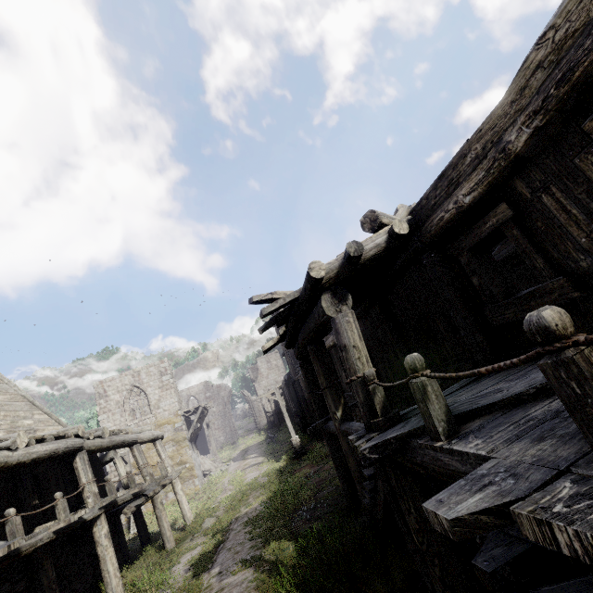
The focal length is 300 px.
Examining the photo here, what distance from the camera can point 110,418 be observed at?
24594 mm

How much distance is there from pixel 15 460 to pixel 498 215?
12.2 metres

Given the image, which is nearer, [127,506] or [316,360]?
[316,360]

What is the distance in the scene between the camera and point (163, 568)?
31.6 feet

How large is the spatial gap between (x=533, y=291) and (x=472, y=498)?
316cm

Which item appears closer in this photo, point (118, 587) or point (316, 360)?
point (316, 360)

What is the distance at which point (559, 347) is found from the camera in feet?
4.74

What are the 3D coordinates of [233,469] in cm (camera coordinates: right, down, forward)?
(-534, 1474, 2530)

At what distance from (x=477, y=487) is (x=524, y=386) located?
1.51 meters

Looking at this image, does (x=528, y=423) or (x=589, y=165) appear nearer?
(x=528, y=423)

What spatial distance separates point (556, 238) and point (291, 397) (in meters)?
29.3

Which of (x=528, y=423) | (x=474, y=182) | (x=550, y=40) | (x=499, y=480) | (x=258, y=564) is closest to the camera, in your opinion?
(x=499, y=480)

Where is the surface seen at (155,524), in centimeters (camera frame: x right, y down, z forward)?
(-940, 1519, 1972)

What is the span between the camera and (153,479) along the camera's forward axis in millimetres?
13617

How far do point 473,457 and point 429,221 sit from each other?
4.09 metres

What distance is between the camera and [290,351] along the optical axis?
2484cm

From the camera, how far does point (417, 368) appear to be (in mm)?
2879

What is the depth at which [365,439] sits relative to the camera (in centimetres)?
396

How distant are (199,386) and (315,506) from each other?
4386cm

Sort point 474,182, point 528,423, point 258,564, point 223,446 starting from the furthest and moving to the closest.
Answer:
point 223,446
point 258,564
point 474,182
point 528,423

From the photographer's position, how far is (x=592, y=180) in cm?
294

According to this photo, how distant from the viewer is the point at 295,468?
16.5 metres

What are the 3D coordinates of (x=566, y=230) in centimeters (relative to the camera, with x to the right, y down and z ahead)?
(301, -74, 330)
